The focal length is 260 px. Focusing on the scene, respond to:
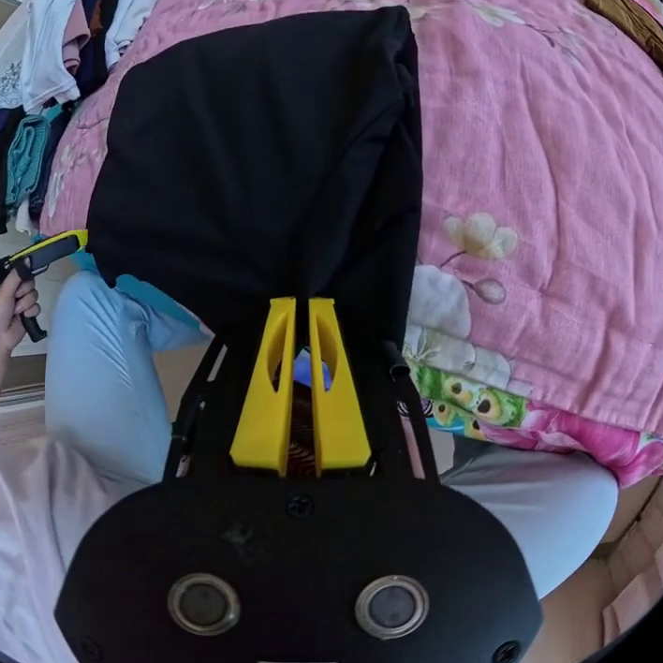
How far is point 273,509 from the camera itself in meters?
0.05

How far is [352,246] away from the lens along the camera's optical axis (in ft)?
0.47

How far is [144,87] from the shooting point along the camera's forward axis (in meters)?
0.15

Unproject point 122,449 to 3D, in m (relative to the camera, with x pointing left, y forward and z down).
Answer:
(0.232, 0.223, 0.144)

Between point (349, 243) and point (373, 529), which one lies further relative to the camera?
point (349, 243)

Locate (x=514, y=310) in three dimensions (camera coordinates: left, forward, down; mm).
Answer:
(-104, 128, -9)

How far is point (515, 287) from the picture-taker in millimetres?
126

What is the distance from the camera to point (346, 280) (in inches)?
5.86

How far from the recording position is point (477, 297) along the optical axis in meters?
0.13

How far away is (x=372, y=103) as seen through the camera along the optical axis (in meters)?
0.11

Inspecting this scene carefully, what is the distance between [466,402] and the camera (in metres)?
0.16

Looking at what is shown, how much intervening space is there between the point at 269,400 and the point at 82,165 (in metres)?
0.51

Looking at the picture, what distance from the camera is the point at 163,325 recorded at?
16.54 inches

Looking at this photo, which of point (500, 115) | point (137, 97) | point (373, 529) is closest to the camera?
point (373, 529)

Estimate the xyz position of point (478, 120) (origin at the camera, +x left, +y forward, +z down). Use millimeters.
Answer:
(-96, 114, -124)

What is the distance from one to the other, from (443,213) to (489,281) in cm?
4.6

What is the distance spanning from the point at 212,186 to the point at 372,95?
0.418 ft

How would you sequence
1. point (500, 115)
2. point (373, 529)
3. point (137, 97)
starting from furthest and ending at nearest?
point (137, 97) > point (500, 115) > point (373, 529)

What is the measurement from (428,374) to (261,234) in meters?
0.14

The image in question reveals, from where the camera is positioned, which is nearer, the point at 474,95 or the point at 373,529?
the point at 373,529

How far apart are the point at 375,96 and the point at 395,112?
1.6cm

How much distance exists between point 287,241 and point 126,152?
220 mm

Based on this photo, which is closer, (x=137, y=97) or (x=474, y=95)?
(x=474, y=95)
